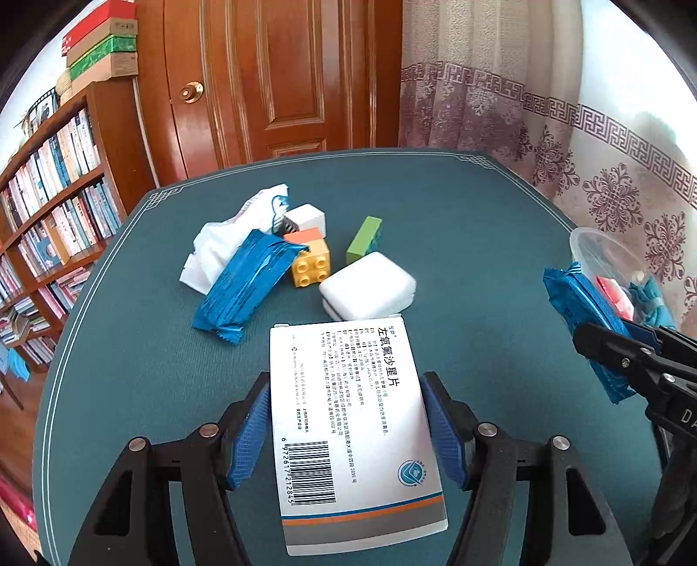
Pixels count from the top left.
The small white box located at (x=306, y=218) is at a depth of 0.25 m.
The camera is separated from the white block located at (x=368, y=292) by 0.19 m.
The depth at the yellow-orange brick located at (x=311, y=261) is 0.21 m.
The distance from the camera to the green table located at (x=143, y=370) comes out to 0.17 m.
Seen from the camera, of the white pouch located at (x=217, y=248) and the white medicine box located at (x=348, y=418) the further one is the white pouch.
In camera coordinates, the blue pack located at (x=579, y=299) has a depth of 0.11 m.
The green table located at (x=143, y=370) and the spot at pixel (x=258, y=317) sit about 0.12 m from each other.
